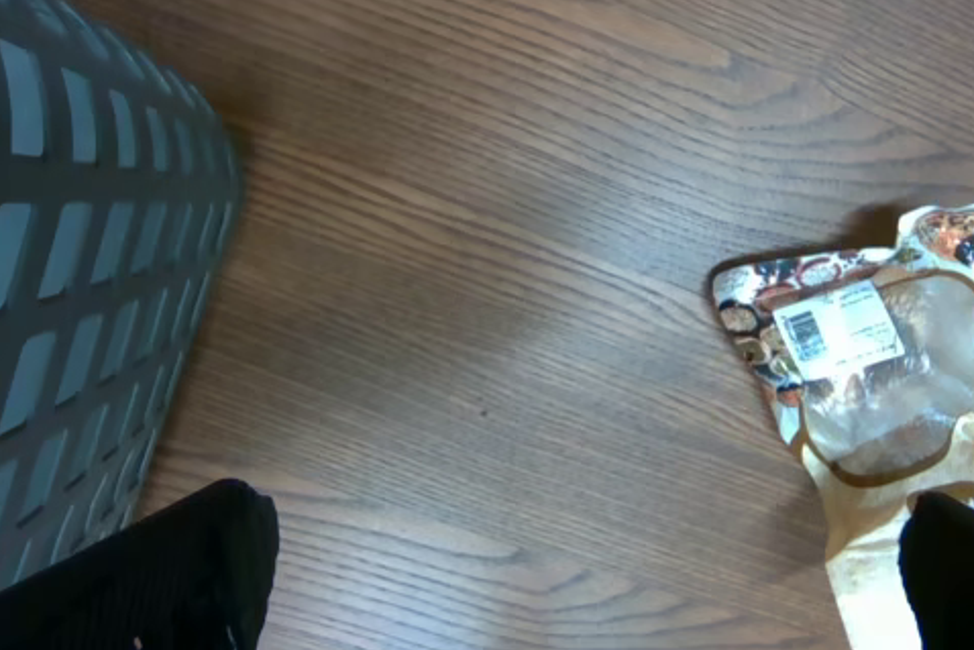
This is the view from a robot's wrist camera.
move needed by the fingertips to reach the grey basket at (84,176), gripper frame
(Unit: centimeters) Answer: 12.9 cm to the left, then 2.3 cm up, then 9.5 cm forward
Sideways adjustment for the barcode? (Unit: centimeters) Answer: 10.8 cm to the right
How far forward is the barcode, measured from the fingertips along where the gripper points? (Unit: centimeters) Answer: approx. 20.8 cm
